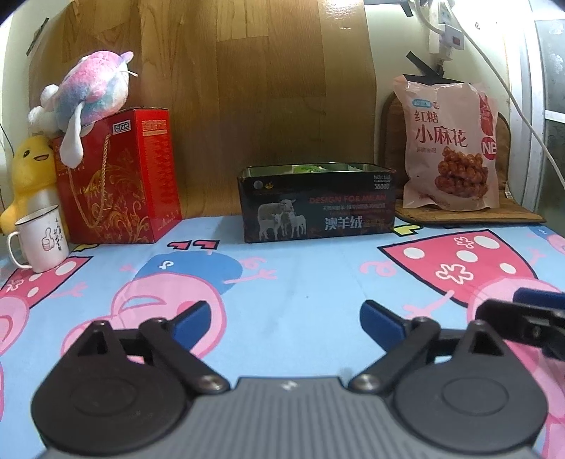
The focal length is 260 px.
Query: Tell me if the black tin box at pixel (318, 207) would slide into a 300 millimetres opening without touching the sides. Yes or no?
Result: yes
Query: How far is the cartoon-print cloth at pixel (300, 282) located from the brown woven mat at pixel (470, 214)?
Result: 334 millimetres or so.
